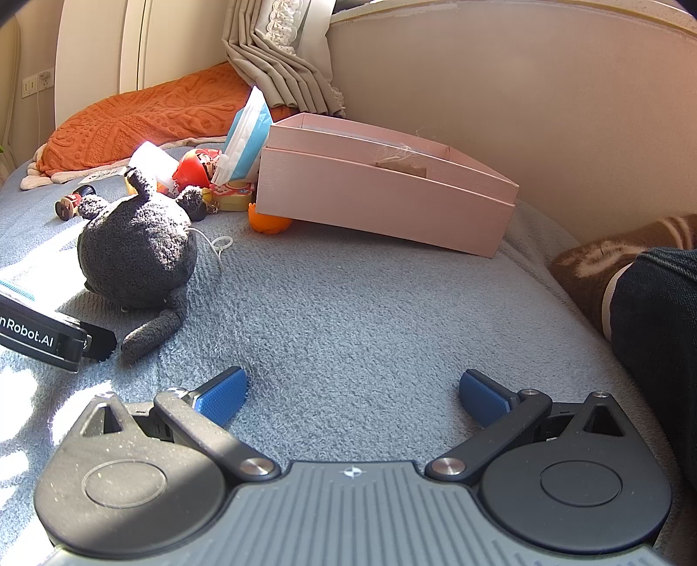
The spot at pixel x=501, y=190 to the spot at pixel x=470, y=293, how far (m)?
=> 0.097 m.
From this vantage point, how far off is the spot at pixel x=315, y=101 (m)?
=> 0.603 m.
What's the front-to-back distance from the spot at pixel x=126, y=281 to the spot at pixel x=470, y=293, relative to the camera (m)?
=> 0.079 m.
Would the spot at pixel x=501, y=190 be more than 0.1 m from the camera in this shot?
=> Yep.
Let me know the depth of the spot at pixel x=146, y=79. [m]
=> 0.612 m.
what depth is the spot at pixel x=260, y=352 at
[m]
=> 0.159 m.
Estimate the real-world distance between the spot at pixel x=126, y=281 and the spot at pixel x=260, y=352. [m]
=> 0.085 m.
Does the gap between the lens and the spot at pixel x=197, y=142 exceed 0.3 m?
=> Yep.
